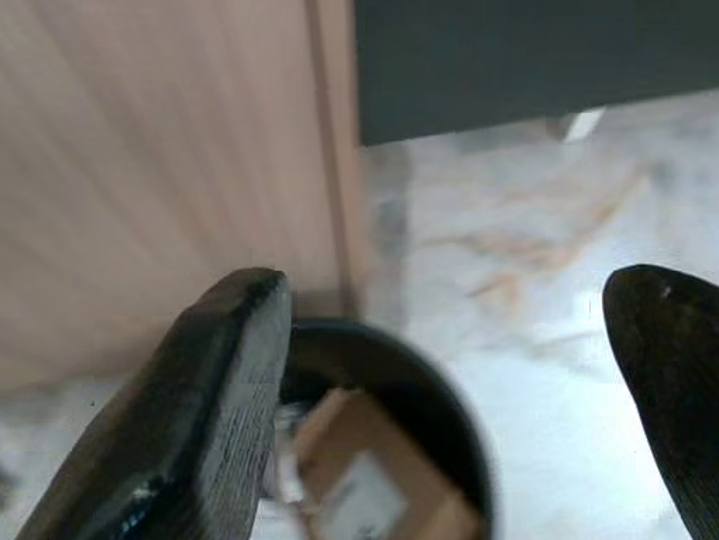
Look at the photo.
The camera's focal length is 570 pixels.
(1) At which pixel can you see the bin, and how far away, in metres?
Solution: x=456, y=434, 0.486 metres
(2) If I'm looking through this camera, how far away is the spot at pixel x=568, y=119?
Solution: The spot at pixel x=568, y=119 is at a depth of 0.869 metres.
